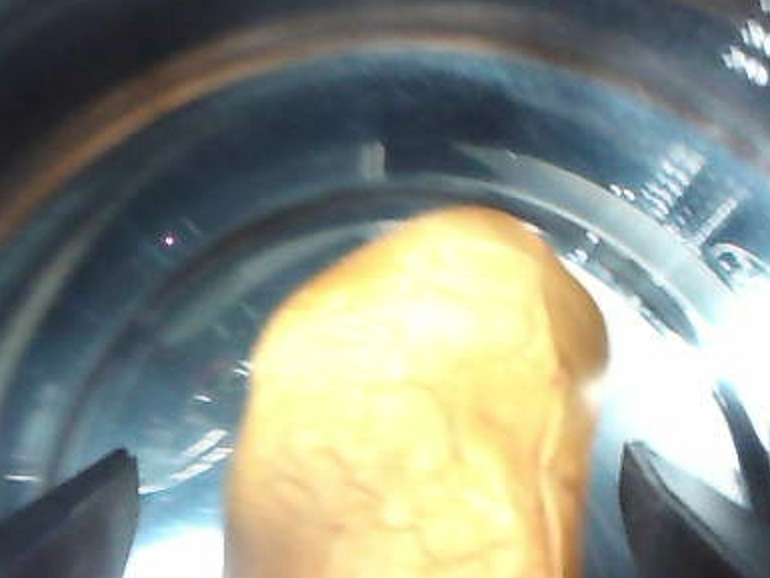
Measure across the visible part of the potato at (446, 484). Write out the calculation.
Physical span: about 4.2 cm
Endpoints: (233, 464), (583, 498)
Span in the image = sqrt((583 - 233)^2 + (498 - 464)^2) = 352 px
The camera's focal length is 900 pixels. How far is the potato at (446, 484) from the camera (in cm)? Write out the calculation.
Distance = focal length * physical span / span in the image = 900 * 4.2 / 352 = 10.7 cm
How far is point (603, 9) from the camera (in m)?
0.14
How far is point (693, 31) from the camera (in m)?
0.13
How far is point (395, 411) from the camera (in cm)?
10.4
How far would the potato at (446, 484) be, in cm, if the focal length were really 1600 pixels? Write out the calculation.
Distance = focal length * physical span / span in the image = 1600 * 4.2 / 352 = 19.1 cm
